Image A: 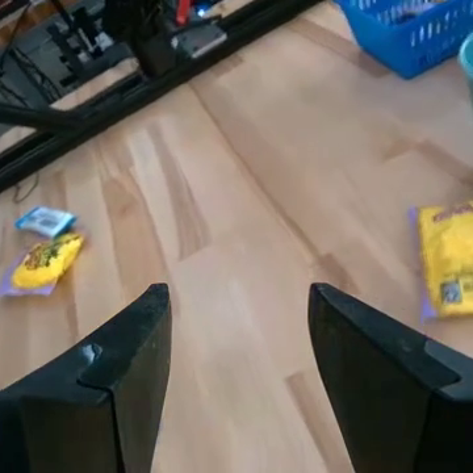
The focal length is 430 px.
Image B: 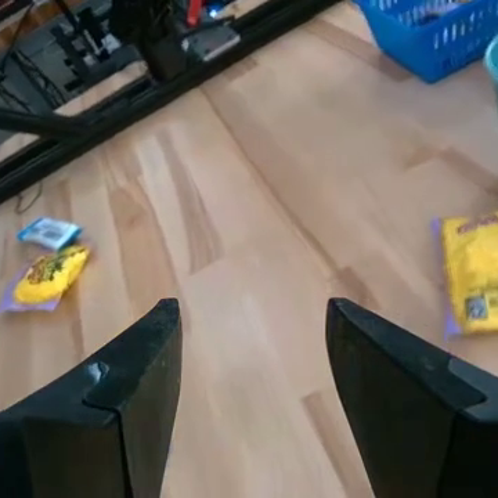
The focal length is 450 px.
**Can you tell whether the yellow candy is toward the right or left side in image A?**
left

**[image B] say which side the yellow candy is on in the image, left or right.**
left

